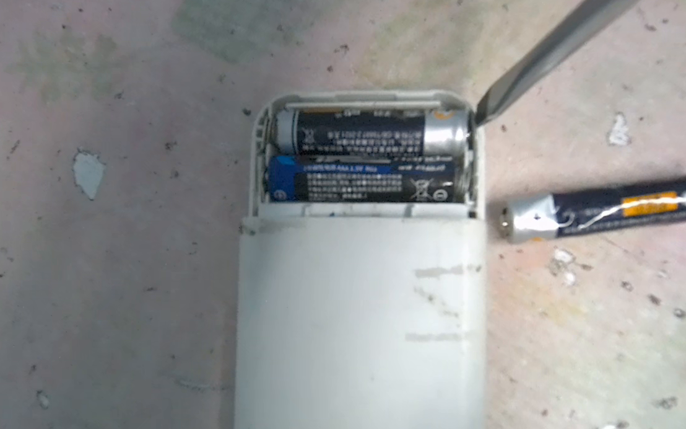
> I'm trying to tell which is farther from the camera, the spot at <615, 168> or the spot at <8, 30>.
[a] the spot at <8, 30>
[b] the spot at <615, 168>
[a]
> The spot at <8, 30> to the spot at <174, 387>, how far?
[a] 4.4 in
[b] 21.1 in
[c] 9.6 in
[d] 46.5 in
[a]
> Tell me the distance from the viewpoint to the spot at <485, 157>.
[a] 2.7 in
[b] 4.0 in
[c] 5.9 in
[b]
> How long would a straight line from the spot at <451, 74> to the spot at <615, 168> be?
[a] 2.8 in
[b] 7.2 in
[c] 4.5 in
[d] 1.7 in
[d]
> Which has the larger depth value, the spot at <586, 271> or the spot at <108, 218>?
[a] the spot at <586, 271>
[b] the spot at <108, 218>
[b]
